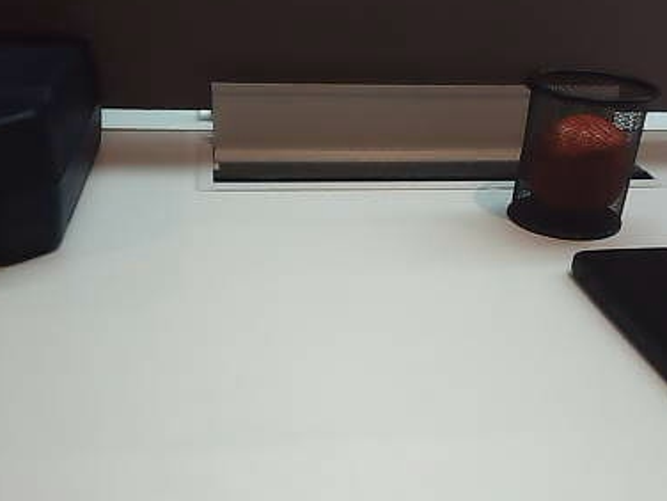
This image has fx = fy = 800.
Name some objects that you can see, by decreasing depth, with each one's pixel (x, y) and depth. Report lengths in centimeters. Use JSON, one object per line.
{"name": "red ball", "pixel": [582, 160], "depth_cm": 54.9}
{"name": "black mesh cup", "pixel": [584, 128], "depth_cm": 54.2}

